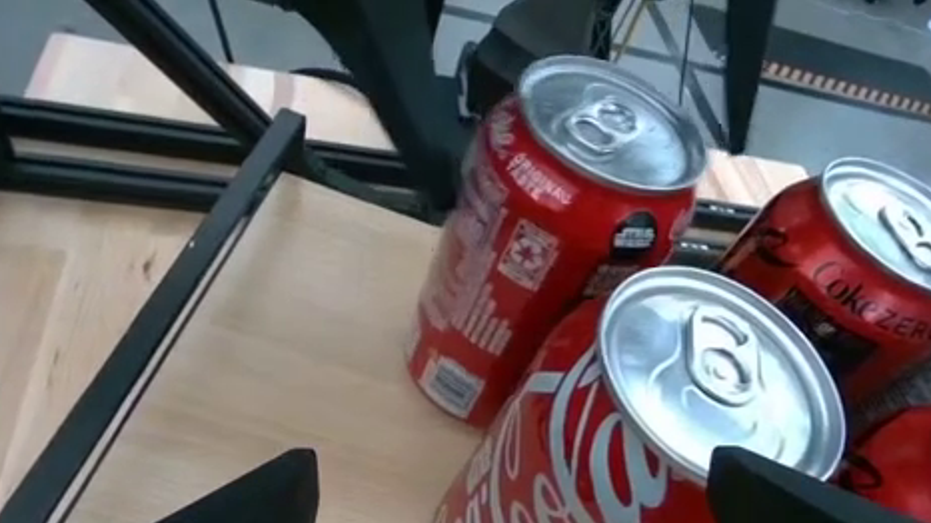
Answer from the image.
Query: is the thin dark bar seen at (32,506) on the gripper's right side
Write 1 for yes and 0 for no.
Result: 0
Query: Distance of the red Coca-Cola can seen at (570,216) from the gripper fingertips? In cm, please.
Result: 7.8 centimetres
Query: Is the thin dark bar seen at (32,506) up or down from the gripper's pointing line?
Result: down
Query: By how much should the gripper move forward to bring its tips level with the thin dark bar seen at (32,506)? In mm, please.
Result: 42 millimetres
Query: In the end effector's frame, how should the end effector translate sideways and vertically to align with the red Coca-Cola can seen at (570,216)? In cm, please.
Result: 1.6 centimetres right, 3.2 centimetres up
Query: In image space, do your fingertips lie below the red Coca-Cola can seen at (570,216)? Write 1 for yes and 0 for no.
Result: 1
